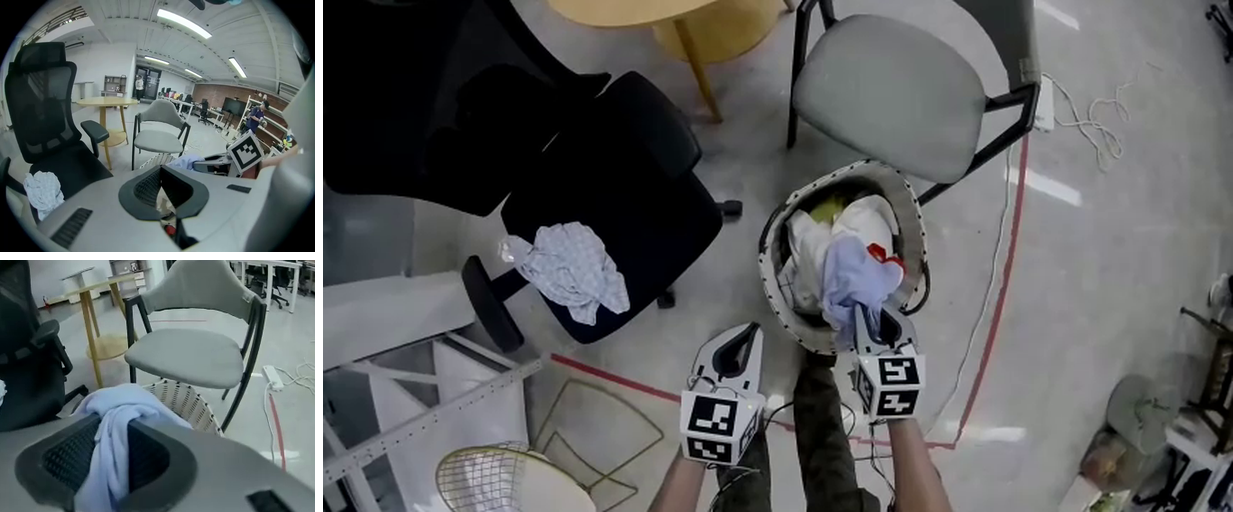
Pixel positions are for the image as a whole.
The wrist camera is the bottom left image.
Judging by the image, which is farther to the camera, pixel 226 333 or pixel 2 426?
pixel 226 333

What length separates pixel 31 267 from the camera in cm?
187.2

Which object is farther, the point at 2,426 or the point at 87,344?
the point at 87,344

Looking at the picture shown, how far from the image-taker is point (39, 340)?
0.271 m

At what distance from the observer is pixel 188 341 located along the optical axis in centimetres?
56.1

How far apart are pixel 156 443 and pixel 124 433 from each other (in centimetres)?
3.3

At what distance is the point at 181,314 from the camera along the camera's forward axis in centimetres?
187.0

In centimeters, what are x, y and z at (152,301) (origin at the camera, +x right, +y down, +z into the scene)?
(-0.5, -39.7, 57.5)

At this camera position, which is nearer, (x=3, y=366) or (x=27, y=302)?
(x=27, y=302)

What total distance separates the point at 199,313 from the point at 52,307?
434.3cm

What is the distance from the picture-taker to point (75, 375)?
1.066 m

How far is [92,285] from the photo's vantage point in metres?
0.392

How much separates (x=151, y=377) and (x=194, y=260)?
2.580 ft

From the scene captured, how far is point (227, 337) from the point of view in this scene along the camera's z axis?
56.5 cm

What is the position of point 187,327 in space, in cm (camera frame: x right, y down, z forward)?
(38.8, -68.1, 159.2)

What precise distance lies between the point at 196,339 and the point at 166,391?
0.854 feet

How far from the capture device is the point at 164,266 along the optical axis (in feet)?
11.089
